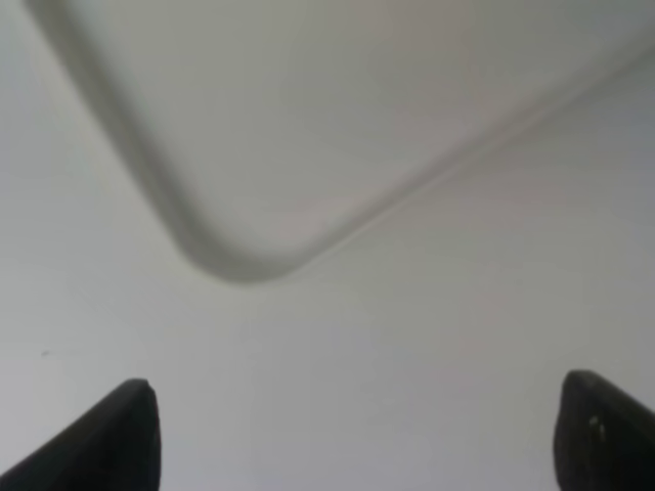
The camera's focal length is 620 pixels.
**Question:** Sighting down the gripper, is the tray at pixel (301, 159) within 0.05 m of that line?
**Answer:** Yes.

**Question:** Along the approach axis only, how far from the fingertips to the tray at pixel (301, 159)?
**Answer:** 0.113 m.

